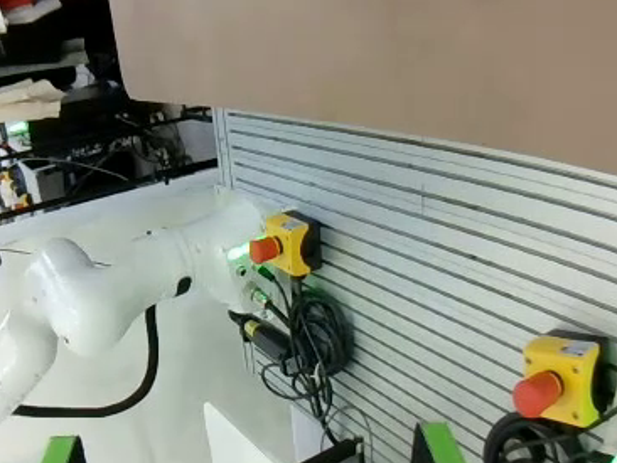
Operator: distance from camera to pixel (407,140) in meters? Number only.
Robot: 0.731
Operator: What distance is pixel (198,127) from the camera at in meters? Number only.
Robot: 2.939
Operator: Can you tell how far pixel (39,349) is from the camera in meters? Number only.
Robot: 0.853
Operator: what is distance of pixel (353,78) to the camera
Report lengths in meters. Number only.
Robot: 0.574
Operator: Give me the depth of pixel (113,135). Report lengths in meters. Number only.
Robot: 3.010
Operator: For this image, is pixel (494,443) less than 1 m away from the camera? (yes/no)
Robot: yes
